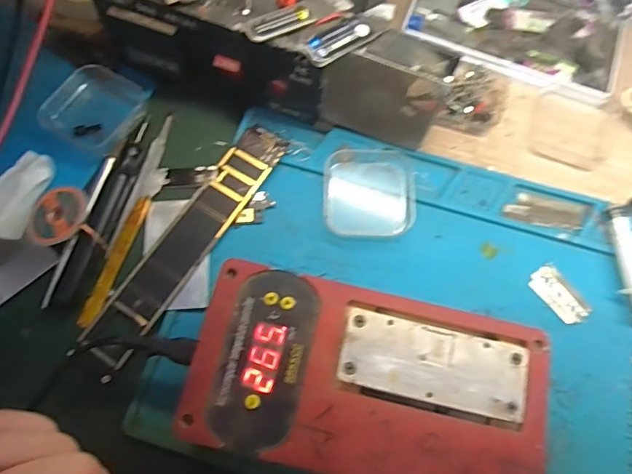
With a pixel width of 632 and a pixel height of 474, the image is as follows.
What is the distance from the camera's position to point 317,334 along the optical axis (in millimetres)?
276

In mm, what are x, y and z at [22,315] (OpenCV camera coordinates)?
(-191, 51, 324)

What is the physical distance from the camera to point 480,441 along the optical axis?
0.852 ft

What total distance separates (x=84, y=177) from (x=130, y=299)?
0.098 meters

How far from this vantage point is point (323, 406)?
263 mm

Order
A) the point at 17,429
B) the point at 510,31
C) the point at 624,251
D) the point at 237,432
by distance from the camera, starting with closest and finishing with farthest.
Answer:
the point at 17,429
the point at 237,432
the point at 624,251
the point at 510,31

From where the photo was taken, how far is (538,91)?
1.305 ft

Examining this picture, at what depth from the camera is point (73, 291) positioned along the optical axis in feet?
1.088

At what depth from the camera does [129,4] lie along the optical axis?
314 mm

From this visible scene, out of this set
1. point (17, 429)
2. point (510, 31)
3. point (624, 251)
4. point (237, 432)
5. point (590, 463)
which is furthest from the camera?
point (510, 31)

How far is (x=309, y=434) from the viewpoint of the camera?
258 millimetres

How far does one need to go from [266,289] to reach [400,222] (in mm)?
122

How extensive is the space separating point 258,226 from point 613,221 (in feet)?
0.827

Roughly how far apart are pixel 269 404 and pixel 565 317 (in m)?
0.212

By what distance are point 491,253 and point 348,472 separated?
0.183 m

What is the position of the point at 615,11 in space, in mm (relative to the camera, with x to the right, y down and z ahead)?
(249, -187, 413)

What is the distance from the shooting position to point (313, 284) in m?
0.287

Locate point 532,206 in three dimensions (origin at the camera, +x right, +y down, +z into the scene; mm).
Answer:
(160, -22, 367)

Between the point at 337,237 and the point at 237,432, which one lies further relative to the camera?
the point at 337,237

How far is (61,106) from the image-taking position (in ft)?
1.194

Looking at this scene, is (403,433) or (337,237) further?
(337,237)

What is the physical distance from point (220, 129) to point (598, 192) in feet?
0.961

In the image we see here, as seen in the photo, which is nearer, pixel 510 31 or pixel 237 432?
pixel 237 432
